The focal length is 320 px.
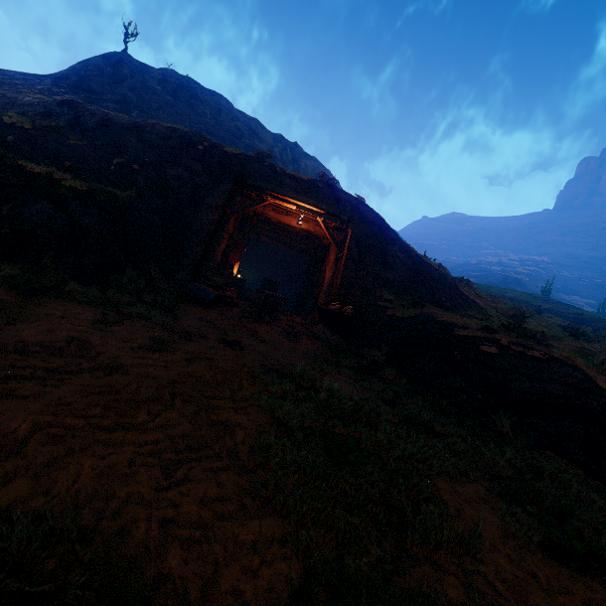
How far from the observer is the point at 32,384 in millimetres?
3042

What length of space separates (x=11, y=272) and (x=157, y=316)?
280cm

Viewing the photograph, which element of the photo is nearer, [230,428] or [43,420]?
[43,420]

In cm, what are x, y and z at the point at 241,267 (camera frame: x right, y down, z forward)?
(-525, -305, 2758)

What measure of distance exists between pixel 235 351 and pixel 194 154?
13145mm

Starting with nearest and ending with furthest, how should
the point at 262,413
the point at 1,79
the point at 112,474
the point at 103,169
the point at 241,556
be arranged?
the point at 241,556 < the point at 112,474 < the point at 262,413 < the point at 103,169 < the point at 1,79

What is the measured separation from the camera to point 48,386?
122 inches

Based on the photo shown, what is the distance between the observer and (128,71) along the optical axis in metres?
35.2

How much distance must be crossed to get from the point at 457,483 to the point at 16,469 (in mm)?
4379

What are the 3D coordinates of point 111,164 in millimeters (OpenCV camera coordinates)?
(-8017, -5826, 13472)

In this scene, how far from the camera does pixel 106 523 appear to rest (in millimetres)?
1861

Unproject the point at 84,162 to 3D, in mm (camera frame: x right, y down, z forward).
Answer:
(-8705, -5626, 12841)

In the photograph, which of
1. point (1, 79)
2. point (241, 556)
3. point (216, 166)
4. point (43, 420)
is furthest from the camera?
point (1, 79)

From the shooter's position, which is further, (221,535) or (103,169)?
(103,169)

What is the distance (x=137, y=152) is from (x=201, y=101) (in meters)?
28.1

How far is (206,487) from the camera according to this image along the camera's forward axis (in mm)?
2425

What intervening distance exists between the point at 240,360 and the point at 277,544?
430 cm

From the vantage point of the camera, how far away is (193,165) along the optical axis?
15.2m

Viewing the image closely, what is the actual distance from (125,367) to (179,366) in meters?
0.82

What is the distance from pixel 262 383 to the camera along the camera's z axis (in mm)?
5131

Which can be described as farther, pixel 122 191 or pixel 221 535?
pixel 122 191

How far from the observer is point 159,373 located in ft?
14.1

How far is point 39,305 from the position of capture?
553cm
